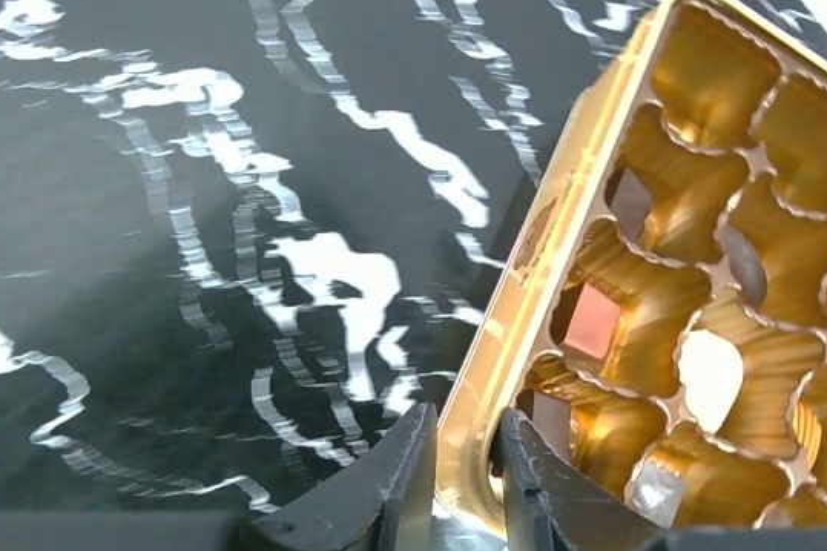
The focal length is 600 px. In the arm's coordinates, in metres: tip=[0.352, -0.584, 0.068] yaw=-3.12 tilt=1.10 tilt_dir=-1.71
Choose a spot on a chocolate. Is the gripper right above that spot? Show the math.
Chocolate: pixel (586, 313)
Going straight down, the gripper lands at: (467, 427)
Offset right in the picture ≈ 0.037 m
Offset up in the picture ≈ 0.033 m
Picture right, in the arm's axes = (cos(yaw), sin(yaw)) = (cos(-3.12), sin(-3.12)) = (-1.000, -0.022)
Picture up, in the arm's axes = (-sin(yaw), cos(yaw)) = (0.022, -1.000)
Move = offset right × picture right + offset up × picture up = 0.037 × (-1.000, -0.022) + 0.033 × (0.022, -1.000) = (-0.036, -0.034) m
New position = tip + move = (0.352, -0.584) + (-0.036, -0.034) = (0.316, -0.618) m
Distance to move = √((-0.036)² + (-0.034)²) = 0.050 m
Lined up (within 0.02 m)? 0.050 ≥ 0.02, so no
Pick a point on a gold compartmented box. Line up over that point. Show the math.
Gold compartmented box: pixel (723, 321)
Going straight down, the gripper lands at: (467, 427)
Offset right in the picture ≈ 0.091 m
Offset up in the picture ≈ 0.038 m
Picture right, in the arm's axes = (cos(yaw), sin(yaw)) = (cos(-3.12), sin(-3.12)) = (-1.000, -0.022)
Picture up, in the arm's axes = (-sin(yaw), cos(yaw)) = (0.022, -1.000)
Move = offset right × picture right + offset up × picture up = 0.091 × (-1.000, -0.022) + 0.038 × (0.022, -1.000) = (-0.090, -0.040) m
New position = tip + move = (0.352, -0.584) + (-0.090, -0.040) = (0.262, -0.624) m
Distance to move = √((-0.090)² + (-0.040)²) = 0.098 m
Lined up already (within 0.02 m)? 0.098 ≥ 0.02, so no
